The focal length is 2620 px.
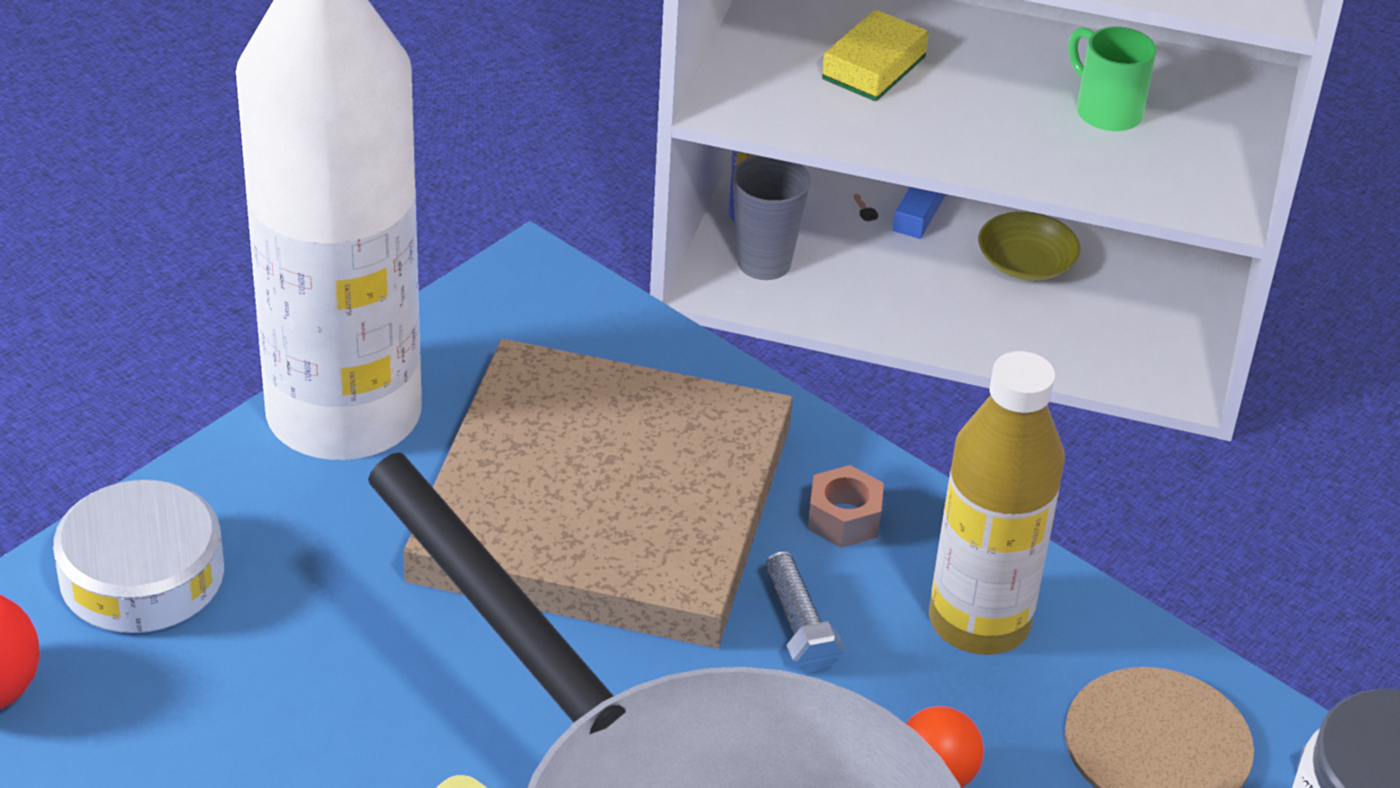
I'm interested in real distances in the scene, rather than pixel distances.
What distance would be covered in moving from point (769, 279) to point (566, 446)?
4.432ft

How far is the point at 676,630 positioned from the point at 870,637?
0.103 m

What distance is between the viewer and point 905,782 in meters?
1.195

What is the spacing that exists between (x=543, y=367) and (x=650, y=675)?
218mm

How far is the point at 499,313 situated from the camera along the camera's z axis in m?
1.552

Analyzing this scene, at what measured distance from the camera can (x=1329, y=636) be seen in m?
2.446

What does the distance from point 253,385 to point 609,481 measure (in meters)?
1.279

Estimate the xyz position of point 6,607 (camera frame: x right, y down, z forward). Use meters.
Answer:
(-0.342, 0.105, 1.290)

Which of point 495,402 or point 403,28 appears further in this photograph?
point 403,28

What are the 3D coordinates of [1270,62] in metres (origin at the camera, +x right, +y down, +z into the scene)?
(0.589, -0.342, 2.703)

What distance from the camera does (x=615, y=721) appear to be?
1.190m

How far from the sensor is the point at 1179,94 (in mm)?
2653

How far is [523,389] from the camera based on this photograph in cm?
146.6

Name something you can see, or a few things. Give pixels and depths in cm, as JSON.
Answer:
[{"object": "box", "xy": [612, 488], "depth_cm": 141.1}, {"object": "coaster", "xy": [1157, 732], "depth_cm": 133.0}]

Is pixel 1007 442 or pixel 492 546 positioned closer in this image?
pixel 1007 442

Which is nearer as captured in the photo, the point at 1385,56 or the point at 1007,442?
the point at 1007,442

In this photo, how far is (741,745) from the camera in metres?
1.231

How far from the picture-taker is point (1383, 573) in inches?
98.85
